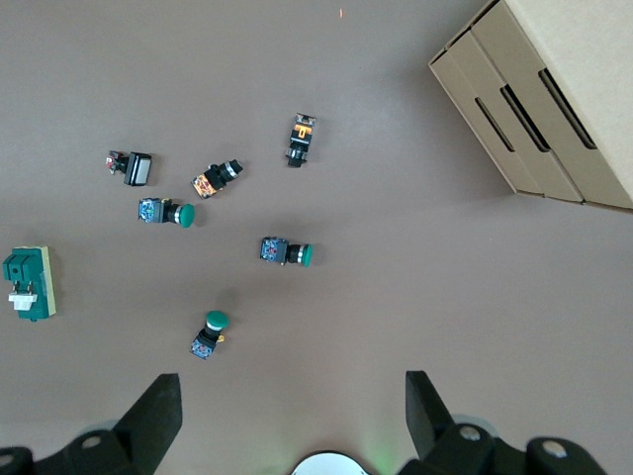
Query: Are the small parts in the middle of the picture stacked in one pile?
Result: No, they're spread out
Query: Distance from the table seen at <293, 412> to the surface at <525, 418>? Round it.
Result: 41 cm
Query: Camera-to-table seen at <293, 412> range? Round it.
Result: 69 cm
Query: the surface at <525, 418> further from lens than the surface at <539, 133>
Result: yep
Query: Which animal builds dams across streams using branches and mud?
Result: The beaver builds dams from branches and mud.
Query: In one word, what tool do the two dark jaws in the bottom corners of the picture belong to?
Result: Gripper
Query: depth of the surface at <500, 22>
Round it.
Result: 34 cm
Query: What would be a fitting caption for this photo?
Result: Small electrical-looking parts lie scattered on a plain grey surface.
